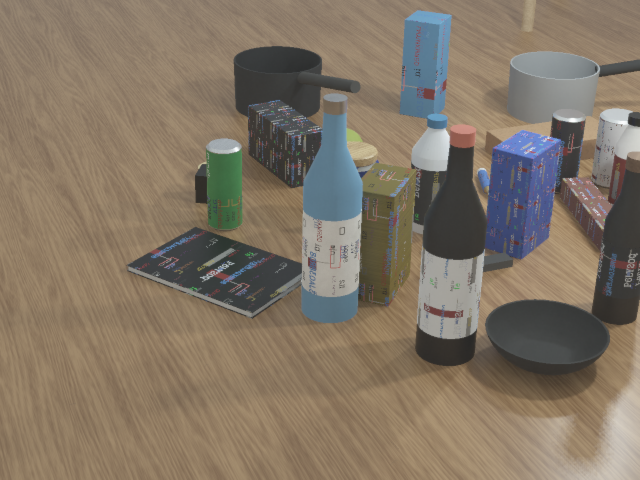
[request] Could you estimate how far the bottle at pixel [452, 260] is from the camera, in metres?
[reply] 1.4 m, roughly.
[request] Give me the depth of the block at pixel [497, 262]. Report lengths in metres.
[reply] Somewhere near 1.6 m.
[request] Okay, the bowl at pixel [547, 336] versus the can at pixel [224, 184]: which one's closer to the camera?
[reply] The bowl is closest.
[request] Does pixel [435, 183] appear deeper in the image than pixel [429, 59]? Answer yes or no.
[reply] no
